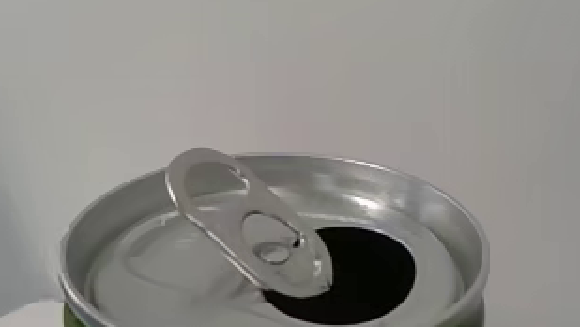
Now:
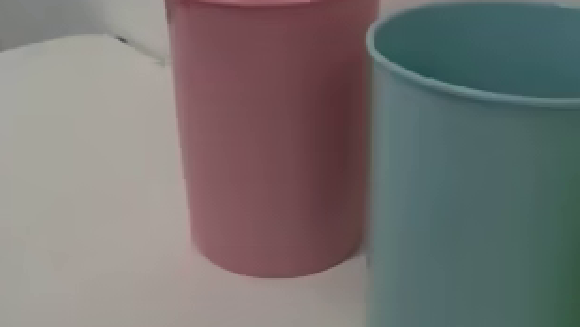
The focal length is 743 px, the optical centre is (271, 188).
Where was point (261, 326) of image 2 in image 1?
out of view
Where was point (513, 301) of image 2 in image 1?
out of view
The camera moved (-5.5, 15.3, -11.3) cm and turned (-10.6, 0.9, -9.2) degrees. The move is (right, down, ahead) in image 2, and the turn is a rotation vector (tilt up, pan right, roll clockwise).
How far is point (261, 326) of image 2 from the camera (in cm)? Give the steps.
In image 1: out of view, so can't triangulate
Estimated depth ~ 53.3 cm
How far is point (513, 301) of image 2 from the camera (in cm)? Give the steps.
In image 1: out of view, so can't triangulate
Estimated depth ~ 38.5 cm
